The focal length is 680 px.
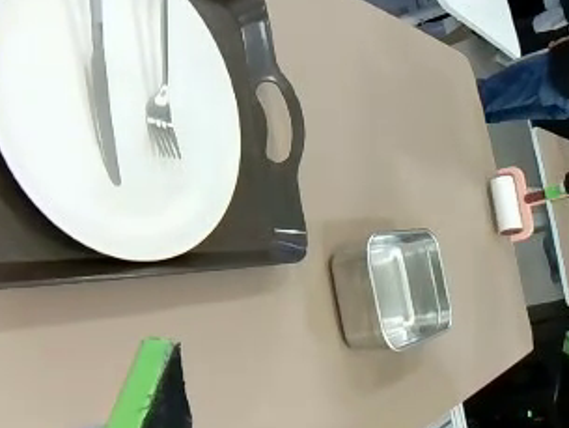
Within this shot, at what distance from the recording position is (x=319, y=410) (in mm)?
647

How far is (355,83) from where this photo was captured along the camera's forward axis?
86.3 centimetres

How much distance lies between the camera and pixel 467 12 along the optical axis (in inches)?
56.19

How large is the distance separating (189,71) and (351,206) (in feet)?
0.95

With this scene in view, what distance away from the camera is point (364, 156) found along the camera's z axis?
2.743 ft

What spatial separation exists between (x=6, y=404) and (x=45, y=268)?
0.10m

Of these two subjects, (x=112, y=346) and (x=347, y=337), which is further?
(x=347, y=337)

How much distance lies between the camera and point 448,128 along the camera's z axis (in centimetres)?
109.6

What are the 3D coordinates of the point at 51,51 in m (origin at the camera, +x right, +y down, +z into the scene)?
(-0.169, -0.113, 0.459)

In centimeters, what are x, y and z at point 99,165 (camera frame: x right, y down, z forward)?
(-13.5, -3.4, 48.4)

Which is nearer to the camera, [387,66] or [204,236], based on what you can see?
[204,236]

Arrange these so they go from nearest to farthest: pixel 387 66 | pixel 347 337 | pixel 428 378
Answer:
pixel 347 337 < pixel 428 378 < pixel 387 66

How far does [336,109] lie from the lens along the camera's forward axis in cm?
80.3

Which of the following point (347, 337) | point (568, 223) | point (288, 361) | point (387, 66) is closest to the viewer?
point (288, 361)

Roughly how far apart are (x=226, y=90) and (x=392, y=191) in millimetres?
348

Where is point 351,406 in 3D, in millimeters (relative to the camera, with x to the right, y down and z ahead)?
(67, 202, 690)

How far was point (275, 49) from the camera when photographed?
2.389ft

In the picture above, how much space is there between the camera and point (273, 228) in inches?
25.42

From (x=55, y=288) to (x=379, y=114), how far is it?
22.11 inches

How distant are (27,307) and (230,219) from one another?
0.22 metres

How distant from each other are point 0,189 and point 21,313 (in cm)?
8.1

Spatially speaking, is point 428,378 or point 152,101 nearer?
point 152,101

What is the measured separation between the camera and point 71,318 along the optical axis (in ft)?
1.47
